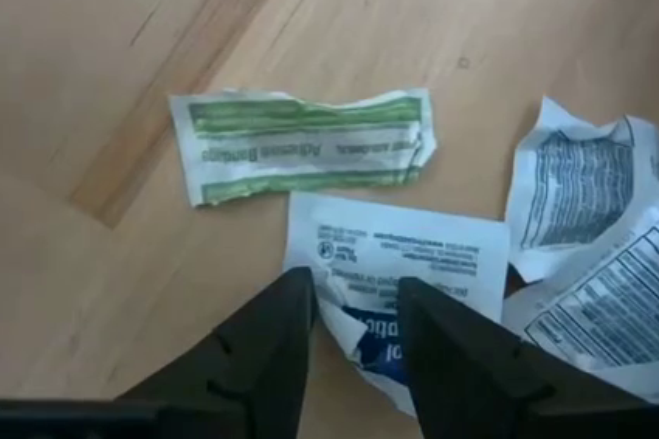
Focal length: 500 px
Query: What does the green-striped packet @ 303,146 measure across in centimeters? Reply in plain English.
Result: Best guess: 1.9 cm.
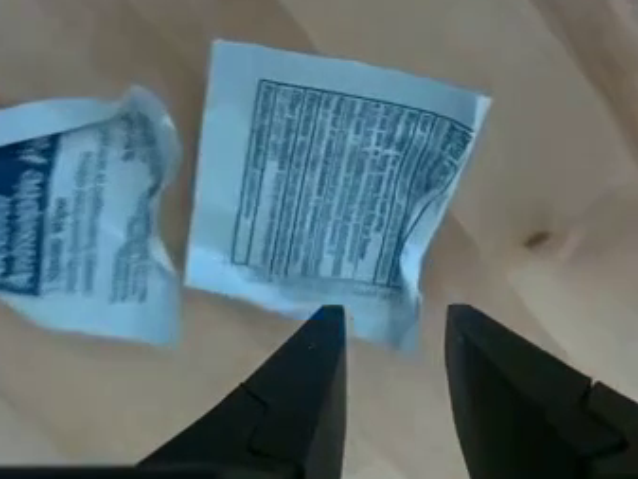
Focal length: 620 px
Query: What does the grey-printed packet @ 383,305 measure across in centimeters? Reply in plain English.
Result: Best guess: 4.4 cm.
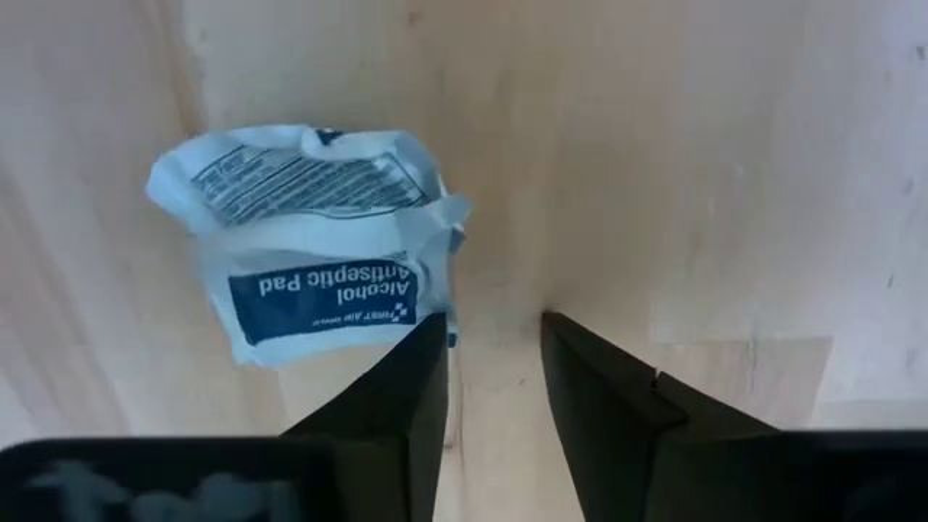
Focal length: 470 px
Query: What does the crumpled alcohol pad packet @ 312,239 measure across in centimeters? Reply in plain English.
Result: Best guess: 5.1 cm.
